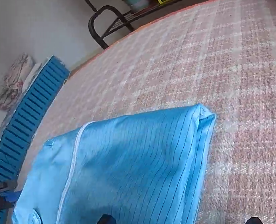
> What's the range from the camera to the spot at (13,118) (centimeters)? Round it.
175 cm
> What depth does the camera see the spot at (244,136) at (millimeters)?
146 mm
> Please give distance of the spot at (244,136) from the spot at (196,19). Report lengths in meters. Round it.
0.28 m
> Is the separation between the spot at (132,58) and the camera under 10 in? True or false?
False
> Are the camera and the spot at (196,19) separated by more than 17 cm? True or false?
True
